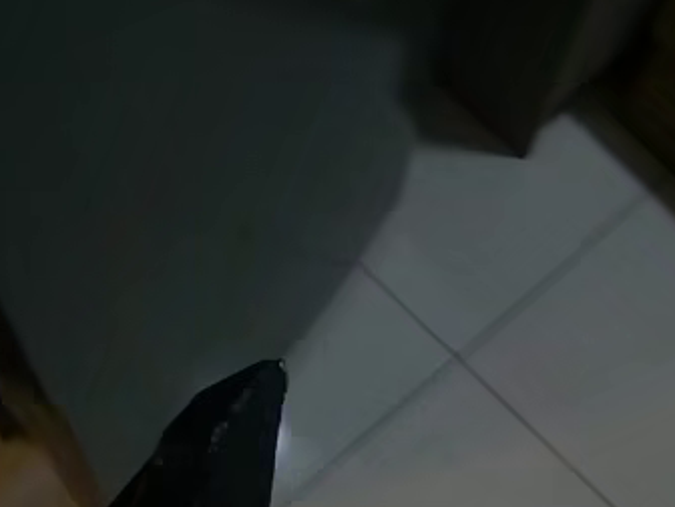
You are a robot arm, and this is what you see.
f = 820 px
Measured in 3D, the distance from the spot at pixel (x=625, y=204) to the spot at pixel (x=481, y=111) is 9.2 inches.
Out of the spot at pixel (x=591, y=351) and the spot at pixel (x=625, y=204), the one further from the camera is the spot at pixel (x=625, y=204).
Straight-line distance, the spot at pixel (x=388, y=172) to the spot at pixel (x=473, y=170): 6.8 inches.
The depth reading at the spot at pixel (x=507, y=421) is 33.8 inches.
